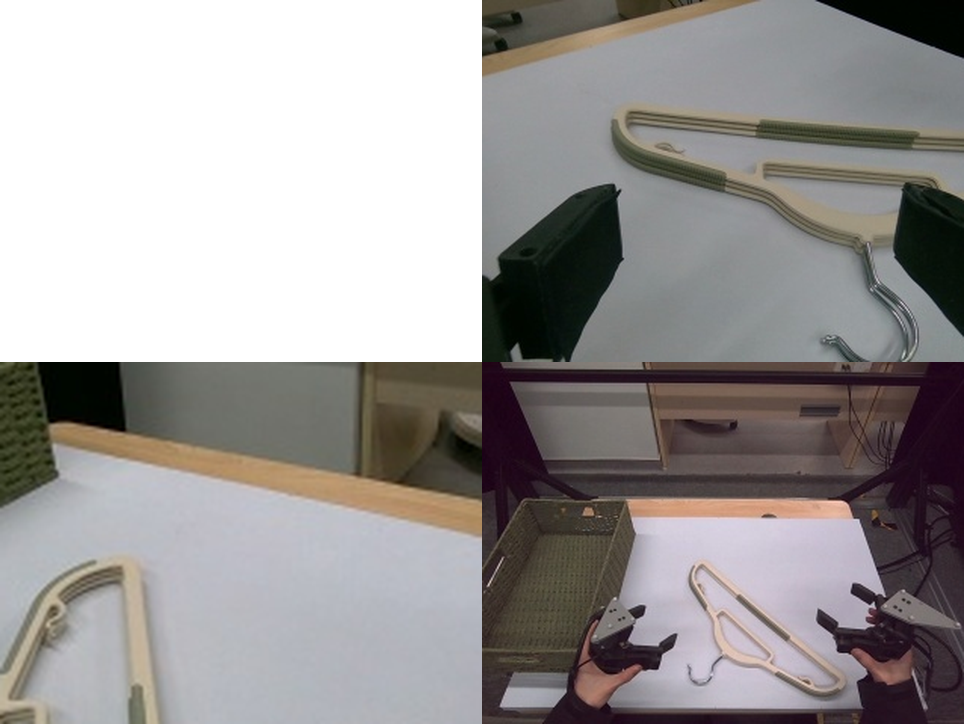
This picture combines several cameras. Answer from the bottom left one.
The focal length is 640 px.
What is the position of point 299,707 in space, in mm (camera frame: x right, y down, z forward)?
(30, 87, 338)

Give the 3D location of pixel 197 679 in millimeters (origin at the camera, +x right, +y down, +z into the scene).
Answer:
(-26, 77, 360)

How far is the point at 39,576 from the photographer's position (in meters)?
0.462

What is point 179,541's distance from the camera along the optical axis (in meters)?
0.492

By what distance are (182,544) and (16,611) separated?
135 millimetres

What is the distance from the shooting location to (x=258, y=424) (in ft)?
5.765

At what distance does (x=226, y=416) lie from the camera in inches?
70.50

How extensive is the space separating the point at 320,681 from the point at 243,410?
1.468 metres

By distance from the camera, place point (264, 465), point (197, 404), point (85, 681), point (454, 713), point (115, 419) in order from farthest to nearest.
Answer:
1. point (197, 404)
2. point (115, 419)
3. point (264, 465)
4. point (85, 681)
5. point (454, 713)

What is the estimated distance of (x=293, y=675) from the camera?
35.8cm

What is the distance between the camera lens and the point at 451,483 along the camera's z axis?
1.881 meters

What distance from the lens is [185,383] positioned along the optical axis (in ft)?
5.934

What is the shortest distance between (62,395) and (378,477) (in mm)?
848

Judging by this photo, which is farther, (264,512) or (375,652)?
(264,512)

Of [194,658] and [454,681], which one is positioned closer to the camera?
[454,681]

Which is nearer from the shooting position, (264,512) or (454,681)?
(454,681)

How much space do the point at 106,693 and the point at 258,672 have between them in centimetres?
8.7

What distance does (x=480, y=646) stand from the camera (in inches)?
14.64

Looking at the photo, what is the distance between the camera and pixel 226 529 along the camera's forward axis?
506 millimetres

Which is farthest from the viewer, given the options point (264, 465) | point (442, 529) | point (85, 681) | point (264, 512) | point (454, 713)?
point (264, 465)

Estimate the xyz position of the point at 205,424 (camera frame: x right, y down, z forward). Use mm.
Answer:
(-105, -340, 1837)

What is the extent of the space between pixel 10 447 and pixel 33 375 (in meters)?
0.069

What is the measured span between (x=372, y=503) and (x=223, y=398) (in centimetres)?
126.2
